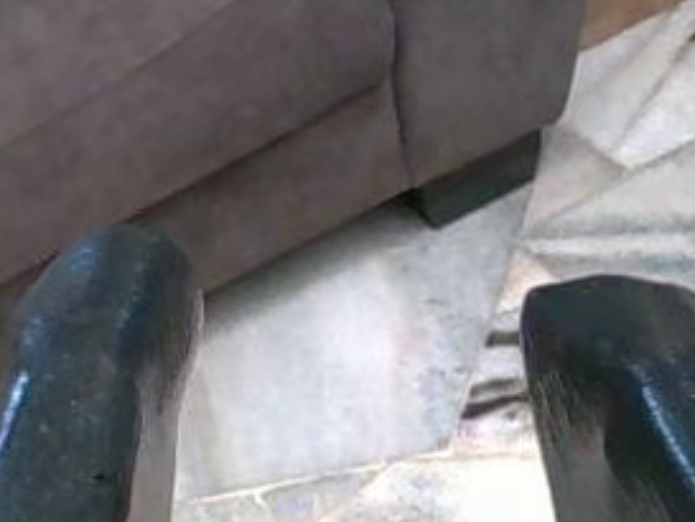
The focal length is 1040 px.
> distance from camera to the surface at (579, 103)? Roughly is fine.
About 106 centimetres
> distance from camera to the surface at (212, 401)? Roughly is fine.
About 90 centimetres
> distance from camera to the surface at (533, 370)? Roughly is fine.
About 10 centimetres
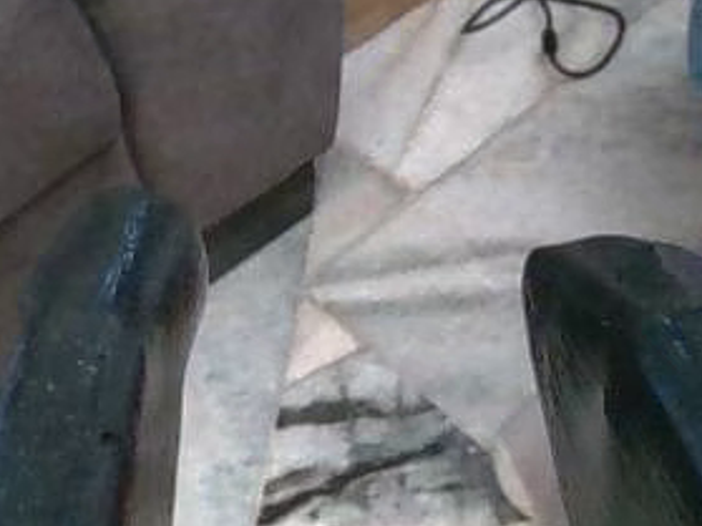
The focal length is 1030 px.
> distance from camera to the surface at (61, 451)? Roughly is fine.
About 6 centimetres
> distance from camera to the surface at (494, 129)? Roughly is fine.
About 89 centimetres
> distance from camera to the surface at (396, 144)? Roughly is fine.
About 90 centimetres
